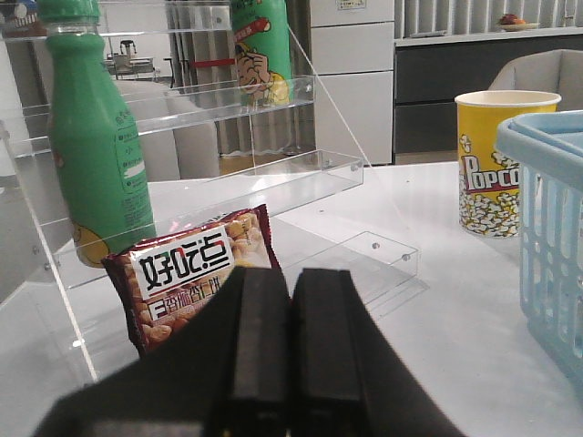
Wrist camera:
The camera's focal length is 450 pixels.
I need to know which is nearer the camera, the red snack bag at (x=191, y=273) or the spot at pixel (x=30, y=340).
That would be the red snack bag at (x=191, y=273).
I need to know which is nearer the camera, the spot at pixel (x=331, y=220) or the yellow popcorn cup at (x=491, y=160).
That would be the yellow popcorn cup at (x=491, y=160).
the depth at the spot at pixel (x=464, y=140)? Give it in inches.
The spot at pixel (x=464, y=140) sits about 22.6 in away.
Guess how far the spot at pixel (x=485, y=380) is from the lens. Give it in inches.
It's about 14.2 in away.
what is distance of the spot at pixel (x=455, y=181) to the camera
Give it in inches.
I'd estimate 31.9 in.
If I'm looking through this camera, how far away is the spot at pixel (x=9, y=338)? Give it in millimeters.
It's 457 mm away.
